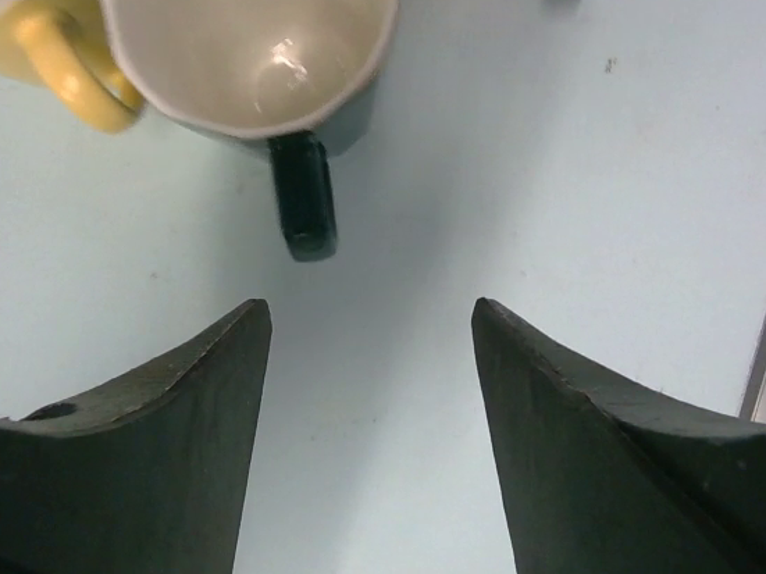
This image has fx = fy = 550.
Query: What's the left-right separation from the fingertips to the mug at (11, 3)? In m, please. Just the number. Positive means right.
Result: -0.108
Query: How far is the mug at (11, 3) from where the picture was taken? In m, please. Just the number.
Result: 0.161
